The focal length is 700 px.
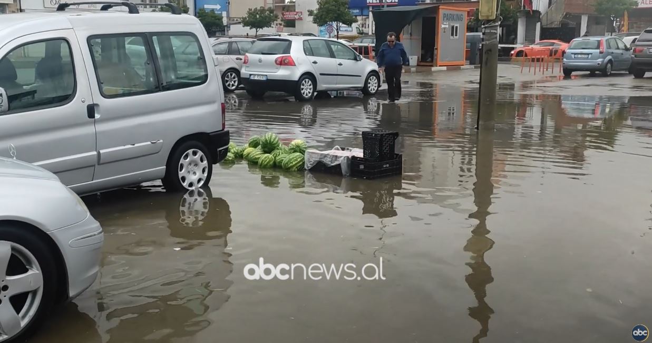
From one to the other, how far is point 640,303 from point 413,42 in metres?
27.7

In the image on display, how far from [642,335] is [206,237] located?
3.39 meters

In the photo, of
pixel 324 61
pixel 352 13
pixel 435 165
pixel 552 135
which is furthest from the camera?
pixel 352 13

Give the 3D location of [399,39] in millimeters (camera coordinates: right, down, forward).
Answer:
(3185, -5729, 30375)

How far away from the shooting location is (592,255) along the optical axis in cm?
537

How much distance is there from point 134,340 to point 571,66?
25.3 m

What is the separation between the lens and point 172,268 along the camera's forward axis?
509 cm

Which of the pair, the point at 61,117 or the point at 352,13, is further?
the point at 352,13

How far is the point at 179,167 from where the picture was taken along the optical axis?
7.22 m

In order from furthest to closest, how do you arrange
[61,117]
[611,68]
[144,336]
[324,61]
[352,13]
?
1. [352,13]
2. [611,68]
3. [324,61]
4. [61,117]
5. [144,336]

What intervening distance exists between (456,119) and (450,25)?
59.8 ft

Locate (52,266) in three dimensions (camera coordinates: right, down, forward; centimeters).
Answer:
(-151, 53, 387)

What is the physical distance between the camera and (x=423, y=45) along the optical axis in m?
31.7

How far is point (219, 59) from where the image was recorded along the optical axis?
18906mm

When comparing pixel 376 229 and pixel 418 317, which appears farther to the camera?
pixel 376 229

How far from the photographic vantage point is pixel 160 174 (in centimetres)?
703

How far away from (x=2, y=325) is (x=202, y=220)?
112 inches

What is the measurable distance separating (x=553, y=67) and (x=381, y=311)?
1073 inches

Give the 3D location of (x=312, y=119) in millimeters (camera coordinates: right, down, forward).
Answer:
(-271, -1022, 13820)

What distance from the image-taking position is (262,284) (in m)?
4.79

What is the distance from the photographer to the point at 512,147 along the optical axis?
33.9ft

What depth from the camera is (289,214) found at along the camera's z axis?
6.56m

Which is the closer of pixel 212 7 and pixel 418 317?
pixel 418 317
